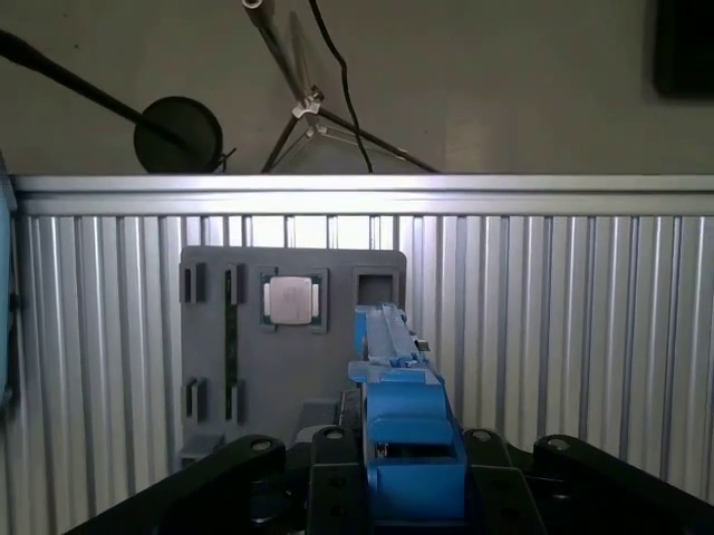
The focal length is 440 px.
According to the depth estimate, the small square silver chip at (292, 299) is 0.395 metres from the camera.
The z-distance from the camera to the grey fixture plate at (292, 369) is 0.408 metres.
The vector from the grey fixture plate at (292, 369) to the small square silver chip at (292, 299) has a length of 0.067 metres.
